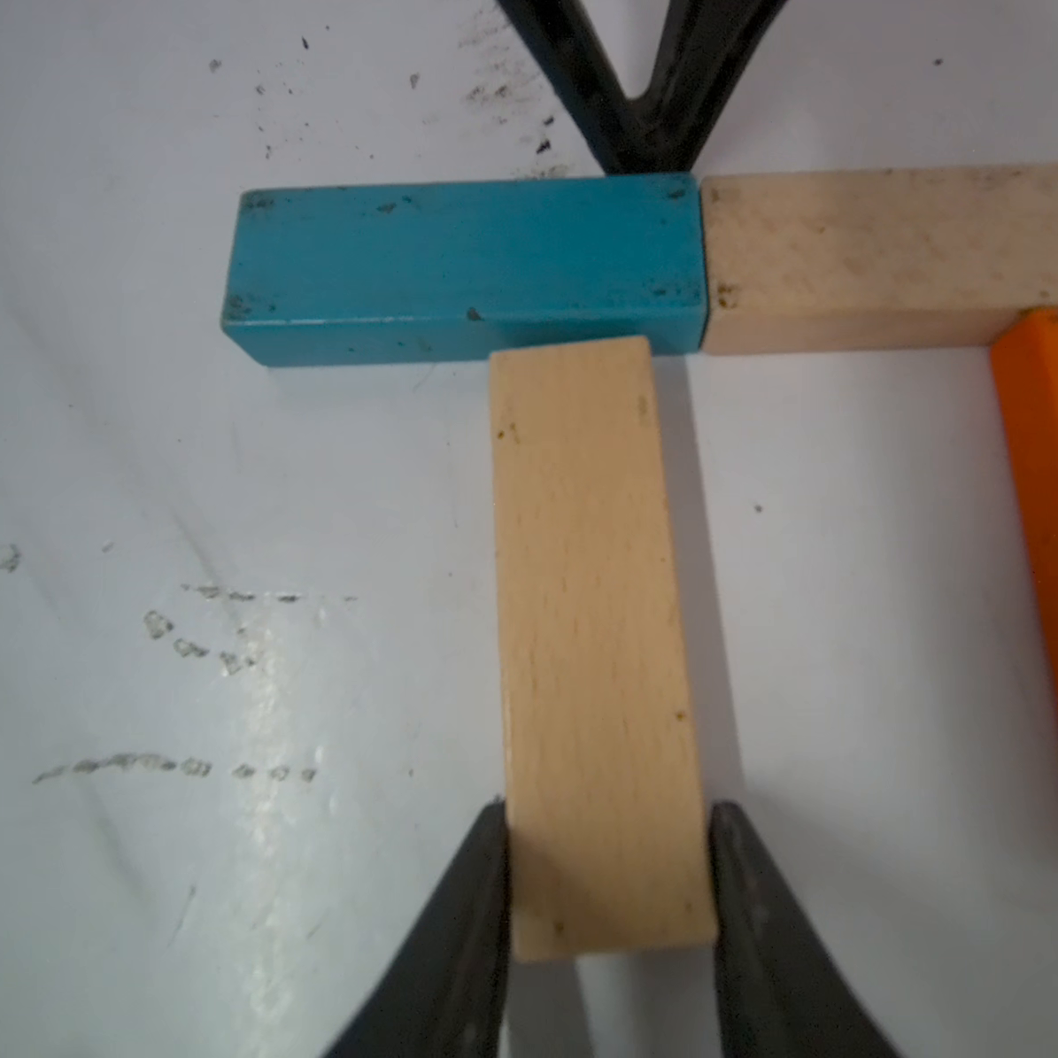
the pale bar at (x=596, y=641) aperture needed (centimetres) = 2.9
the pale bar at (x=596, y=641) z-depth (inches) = 3.6
